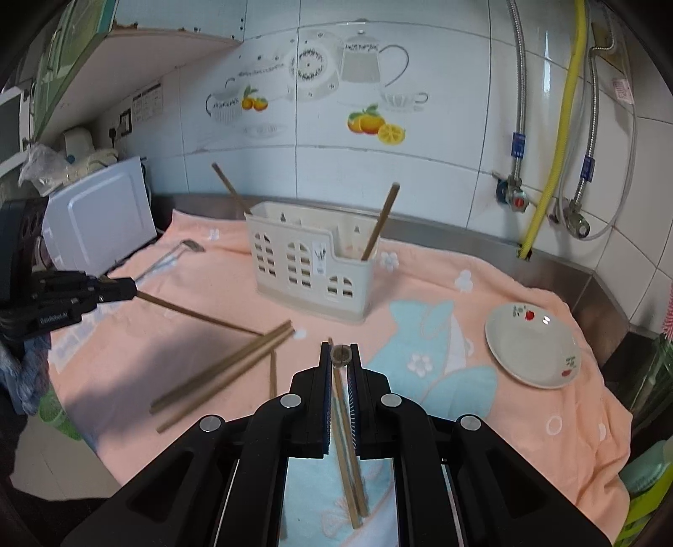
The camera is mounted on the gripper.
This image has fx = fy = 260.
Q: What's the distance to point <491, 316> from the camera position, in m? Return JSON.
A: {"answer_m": 0.359}
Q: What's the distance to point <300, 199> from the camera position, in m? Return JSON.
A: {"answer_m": 0.494}
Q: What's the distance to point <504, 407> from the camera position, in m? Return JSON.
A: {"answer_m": 0.253}
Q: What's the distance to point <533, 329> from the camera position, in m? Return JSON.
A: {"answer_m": 0.348}
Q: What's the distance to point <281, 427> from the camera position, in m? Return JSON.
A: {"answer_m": 0.065}
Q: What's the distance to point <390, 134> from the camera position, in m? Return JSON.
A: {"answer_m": 0.369}
